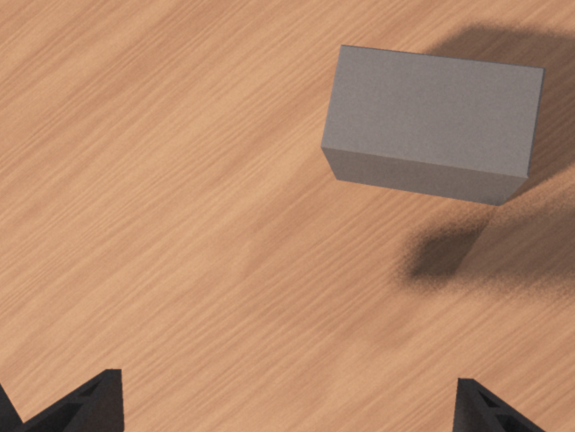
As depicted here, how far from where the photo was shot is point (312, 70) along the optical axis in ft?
0.737

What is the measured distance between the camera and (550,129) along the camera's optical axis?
204 millimetres

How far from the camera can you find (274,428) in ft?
0.678

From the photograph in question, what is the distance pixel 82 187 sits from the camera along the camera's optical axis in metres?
0.235

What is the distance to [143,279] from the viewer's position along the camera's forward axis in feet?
0.737

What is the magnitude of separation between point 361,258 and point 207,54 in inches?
4.06

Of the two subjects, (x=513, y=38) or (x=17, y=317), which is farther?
(x=17, y=317)

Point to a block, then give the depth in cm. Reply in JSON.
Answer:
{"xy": [432, 123], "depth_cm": 16.4}

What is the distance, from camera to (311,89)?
0.223m

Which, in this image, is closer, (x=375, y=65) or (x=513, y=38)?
(x=375, y=65)

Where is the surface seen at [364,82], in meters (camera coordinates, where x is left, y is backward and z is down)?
(-0.023, -0.170, -0.039)

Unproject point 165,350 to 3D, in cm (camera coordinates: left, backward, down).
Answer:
(4.6, -21.9, 5.1)

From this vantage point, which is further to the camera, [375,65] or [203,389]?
[203,389]

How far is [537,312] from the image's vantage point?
19.6 cm

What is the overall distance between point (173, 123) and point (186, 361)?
0.093 meters

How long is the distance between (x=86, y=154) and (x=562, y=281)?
187mm

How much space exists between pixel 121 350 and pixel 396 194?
0.120m

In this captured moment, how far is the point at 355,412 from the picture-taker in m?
0.202
